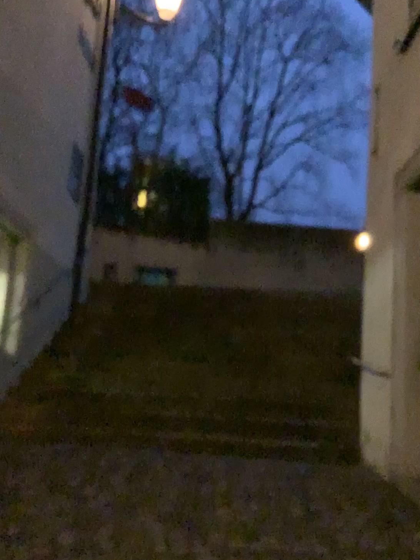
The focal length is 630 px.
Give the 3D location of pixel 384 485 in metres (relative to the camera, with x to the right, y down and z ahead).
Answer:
(1.22, 1.44, 4.29)

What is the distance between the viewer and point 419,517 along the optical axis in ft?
11.7

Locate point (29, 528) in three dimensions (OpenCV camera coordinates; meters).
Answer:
(-0.92, 1.27, 3.16)

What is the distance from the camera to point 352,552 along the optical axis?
3026 mm

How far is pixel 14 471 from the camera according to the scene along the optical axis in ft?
13.9

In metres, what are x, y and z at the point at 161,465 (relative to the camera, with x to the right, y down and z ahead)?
(-0.35, 1.37, 4.57)

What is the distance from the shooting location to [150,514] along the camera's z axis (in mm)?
3468

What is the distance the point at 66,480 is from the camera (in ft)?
13.4

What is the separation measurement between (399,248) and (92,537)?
296cm

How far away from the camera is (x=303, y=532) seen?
129 inches

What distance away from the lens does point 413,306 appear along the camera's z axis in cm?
446

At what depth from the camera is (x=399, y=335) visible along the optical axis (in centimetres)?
458

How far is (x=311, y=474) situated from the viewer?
448cm
